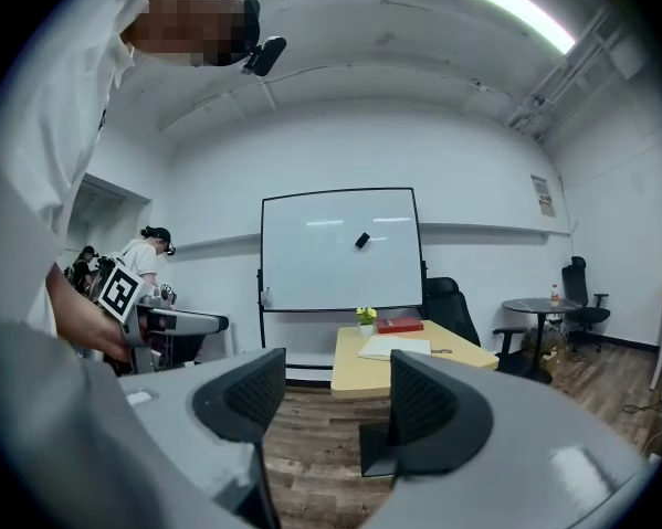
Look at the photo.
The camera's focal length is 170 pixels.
Depth of the point at column 376, row 261 from the viewer, in centimetres? Roughly is fine. -> 115 cm.
Does the point at column 219, row 324 sit beyond the 8 cm mark from the camera? Reply YES or NO. -> YES.
Which is more close to camera, the point at column 249, row 288 or the point at column 282, row 250? -> The point at column 282, row 250.
Say which is nearer to the lens: the point at column 358, row 356 or the point at column 444, row 148. -> The point at column 358, row 356.
Give the depth of the point at column 232, row 147 relative to the camera. Answer in centimetres. Roughly is fine. -> 162 cm.
